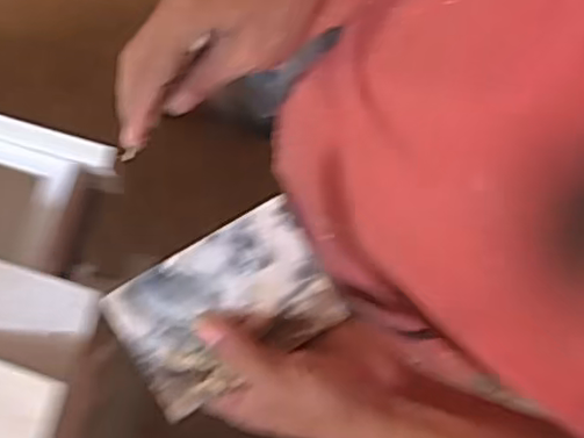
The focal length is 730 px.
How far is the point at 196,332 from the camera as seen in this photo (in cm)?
43.7

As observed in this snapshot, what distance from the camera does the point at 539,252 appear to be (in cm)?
35.2

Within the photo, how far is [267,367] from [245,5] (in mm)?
204

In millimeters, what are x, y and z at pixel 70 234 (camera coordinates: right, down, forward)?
(-226, 15, 726)

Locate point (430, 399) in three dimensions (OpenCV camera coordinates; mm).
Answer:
(76, 100, 443)

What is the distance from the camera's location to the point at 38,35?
1.429 meters

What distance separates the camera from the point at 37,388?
0.479m

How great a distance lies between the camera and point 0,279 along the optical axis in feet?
1.670

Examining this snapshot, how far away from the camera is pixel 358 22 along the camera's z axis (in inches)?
17.99

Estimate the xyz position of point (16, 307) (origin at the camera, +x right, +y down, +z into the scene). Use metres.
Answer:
(-0.197, 0.063, 0.511)

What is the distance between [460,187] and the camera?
386 mm

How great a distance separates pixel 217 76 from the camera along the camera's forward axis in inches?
16.29

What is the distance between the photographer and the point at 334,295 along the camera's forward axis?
45.9cm
